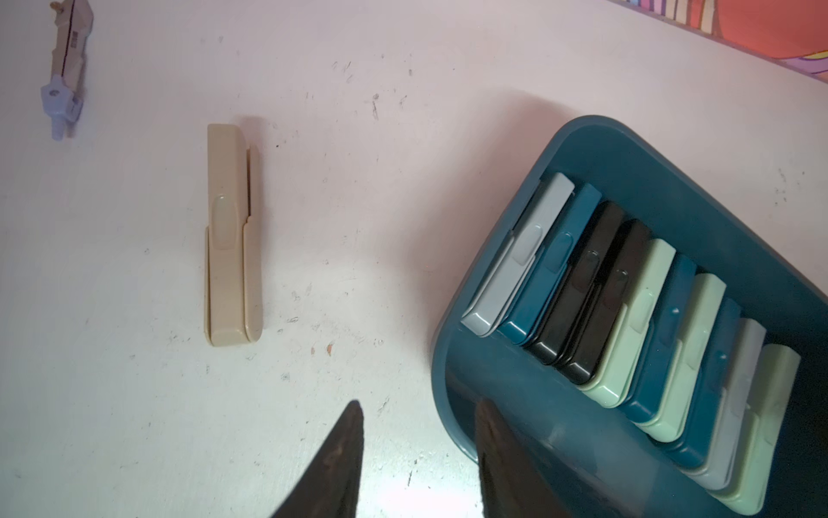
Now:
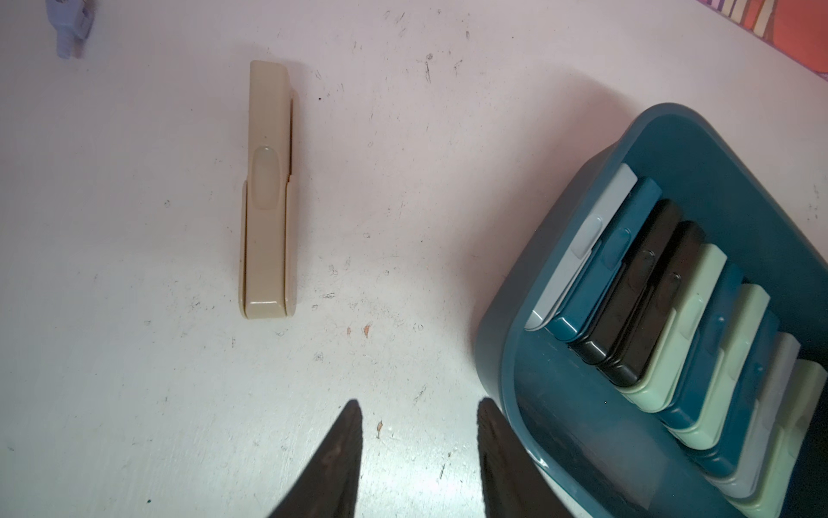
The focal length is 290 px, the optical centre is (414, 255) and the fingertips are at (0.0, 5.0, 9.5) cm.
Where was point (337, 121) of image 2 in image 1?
[293, 164]
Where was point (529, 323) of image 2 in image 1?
[478, 329]
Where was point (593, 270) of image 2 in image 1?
[538, 274]
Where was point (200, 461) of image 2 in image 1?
[181, 480]
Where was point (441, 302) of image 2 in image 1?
[399, 317]
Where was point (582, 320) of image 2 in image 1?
[530, 323]
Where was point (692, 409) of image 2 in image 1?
[651, 402]
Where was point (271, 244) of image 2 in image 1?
[230, 279]
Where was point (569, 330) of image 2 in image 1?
[518, 333]
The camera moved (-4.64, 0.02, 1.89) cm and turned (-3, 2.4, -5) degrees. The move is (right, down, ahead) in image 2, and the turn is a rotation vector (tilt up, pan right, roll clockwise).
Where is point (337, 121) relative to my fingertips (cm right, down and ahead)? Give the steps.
In image 1: (293, 164)
Lens distortion: small
With the camera's turn undone = (293, 164) rotated by (3, -2.4, 5) degrees = (285, 134)
Shift in x = 285 − 337 = -52 px
Pixels from centre = 285 − 414 = -129 px
Depth = (focal length × move right − pixels from centre × move ahead) ÷ shift = (290 × (-4.64) − (-129) × 1.89) ÷ (-52) = (-1345.6 − (-243.81)) ÷ (-52) = -1101.79 ÷ (-52) = 21.2 cm
Right of the camera ≈ -5.6 cm
Down from the camera ≈ -9.2 cm
Offset = (right, down, depth) − fingertips = (-5.6, -9.2, 21.2) − (0.0, 5.0, 9.5) = (-5.6, -14.2, 11.7) cm
Between the fingers? no
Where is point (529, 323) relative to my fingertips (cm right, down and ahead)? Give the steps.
In image 1: (478, 329)
Lens distortion: small
With the camera's turn undone = (478, 329) rotated by (3, -2.4, 5) degrees = (459, 317)
Shift in x = 459 − 529 = -70 px
Pixels from centre = 459 − 414 = 45 px
Depth = (focal length × move right − pixels from centre × move ahead) ÷ shift = (290 × (-4.64) − 45 × 1.89) ÷ (-70) = (-1345.6 − 85.05) ÷ (-70) = -1430.65 ÷ (-70) = 20.4 cm
Right of the camera ≈ 8.1 cm
Down from the camera ≈ 4.6 cm
Offset = (right, down, depth) − fingertips = (8.1, 4.6, 20.4) − (0.0, 5.0, 9.5) = (8.1, -0.4, 10.9) cm
Between the fingers? no
